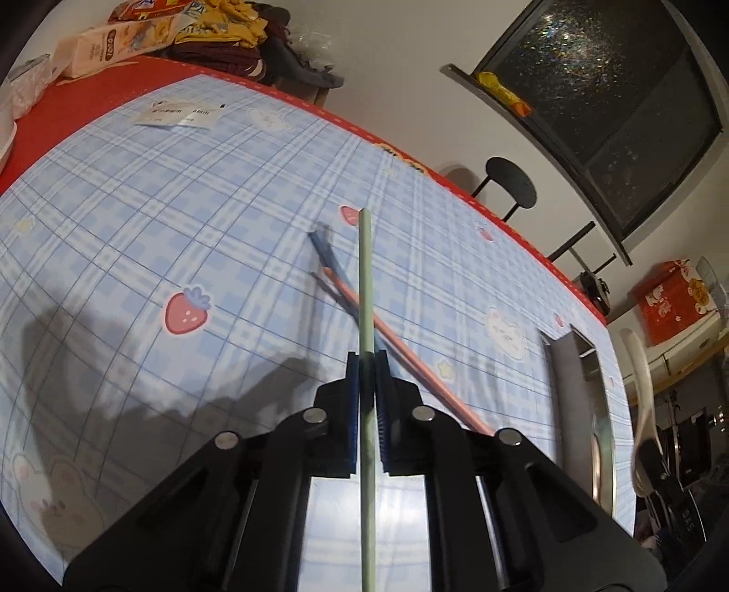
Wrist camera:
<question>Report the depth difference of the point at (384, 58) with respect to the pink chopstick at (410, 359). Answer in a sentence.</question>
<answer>The point at (384, 58) sits 589 mm further back.</answer>
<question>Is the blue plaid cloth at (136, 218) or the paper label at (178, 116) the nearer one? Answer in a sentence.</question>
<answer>The blue plaid cloth sits closer.</answer>
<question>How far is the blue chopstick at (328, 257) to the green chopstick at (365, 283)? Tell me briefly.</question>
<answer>Close to 67 mm.</answer>
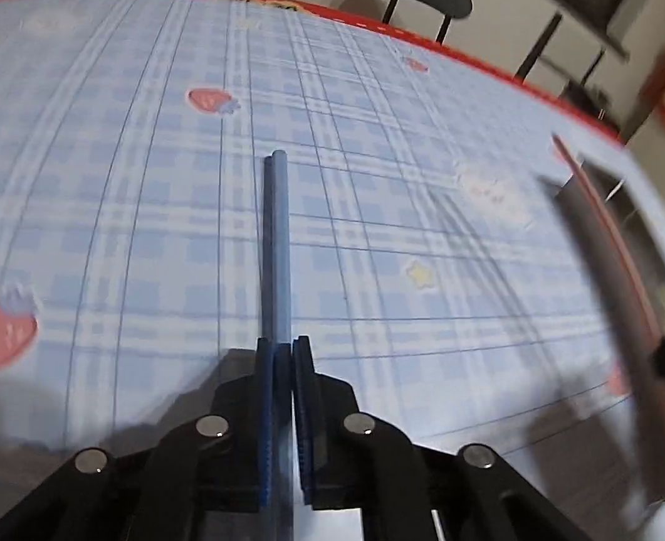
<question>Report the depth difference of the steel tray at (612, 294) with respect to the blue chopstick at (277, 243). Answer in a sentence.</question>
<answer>The steel tray at (612, 294) sits 87 mm further back.</answer>
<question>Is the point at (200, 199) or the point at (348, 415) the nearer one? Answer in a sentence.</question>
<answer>The point at (348, 415) sits closer.</answer>
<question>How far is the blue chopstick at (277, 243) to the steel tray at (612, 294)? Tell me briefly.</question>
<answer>Close to 260 mm.</answer>
